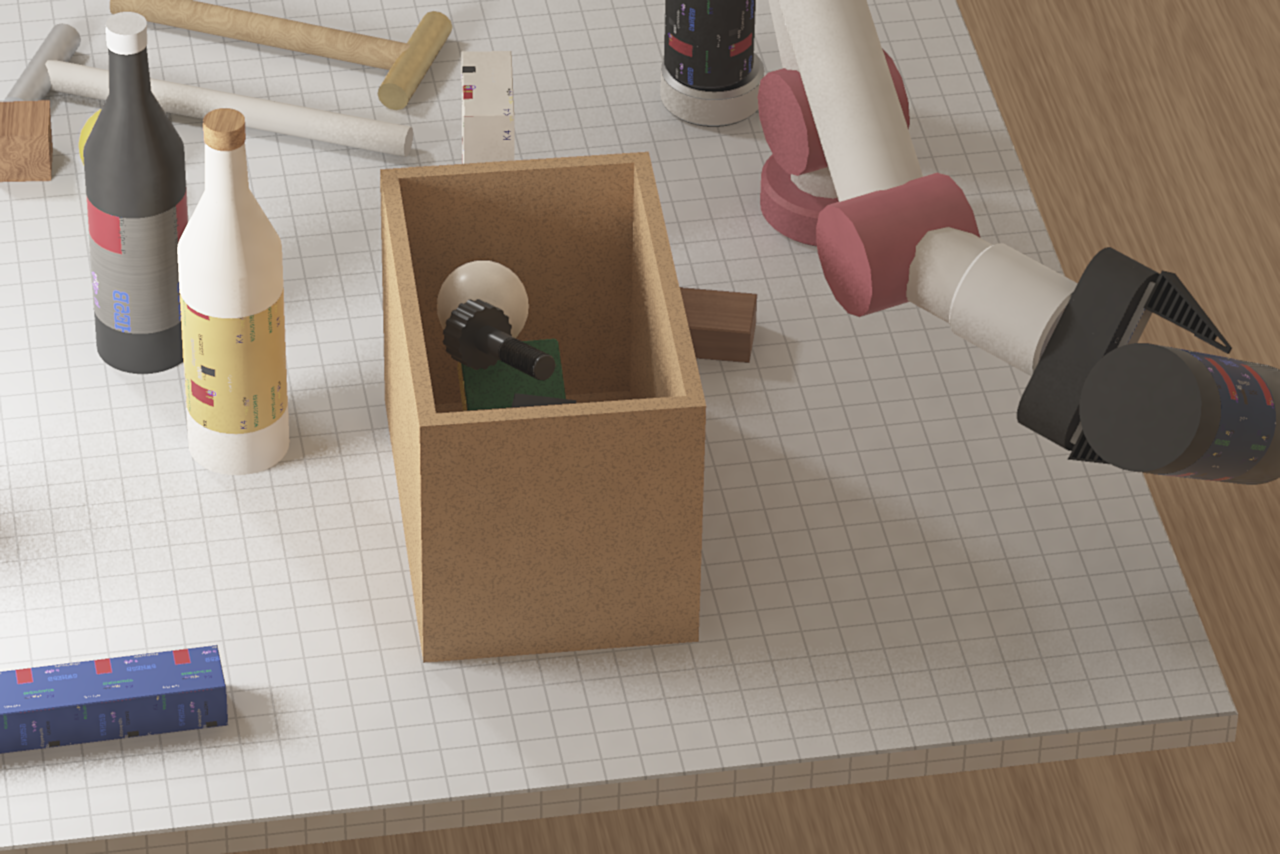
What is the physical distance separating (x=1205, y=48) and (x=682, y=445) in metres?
1.946

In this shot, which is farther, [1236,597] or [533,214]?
[1236,597]

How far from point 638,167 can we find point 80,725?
0.588 m

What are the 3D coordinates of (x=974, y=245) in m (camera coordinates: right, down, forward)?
(0.241, -0.131, 3.565)

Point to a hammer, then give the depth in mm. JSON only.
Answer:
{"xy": [201, 100], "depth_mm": 4041}

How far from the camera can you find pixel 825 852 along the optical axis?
14.154 feet

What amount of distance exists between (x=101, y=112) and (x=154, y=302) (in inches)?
6.34

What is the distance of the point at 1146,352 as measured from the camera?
11.007 feet

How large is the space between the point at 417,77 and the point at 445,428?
0.725 metres

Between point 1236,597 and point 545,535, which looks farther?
point 1236,597

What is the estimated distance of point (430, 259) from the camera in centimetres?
368.4

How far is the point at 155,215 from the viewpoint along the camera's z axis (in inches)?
145.99

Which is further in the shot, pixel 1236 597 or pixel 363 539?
pixel 1236 597

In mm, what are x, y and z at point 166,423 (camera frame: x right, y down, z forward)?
(-360, -3, 3755)

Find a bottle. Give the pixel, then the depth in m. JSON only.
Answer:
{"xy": [233, 314], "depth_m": 3.612}

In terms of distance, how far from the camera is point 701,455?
346.2 cm

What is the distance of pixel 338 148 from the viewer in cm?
403.1

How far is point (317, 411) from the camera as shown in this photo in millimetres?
3769

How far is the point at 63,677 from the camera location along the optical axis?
3.477 m
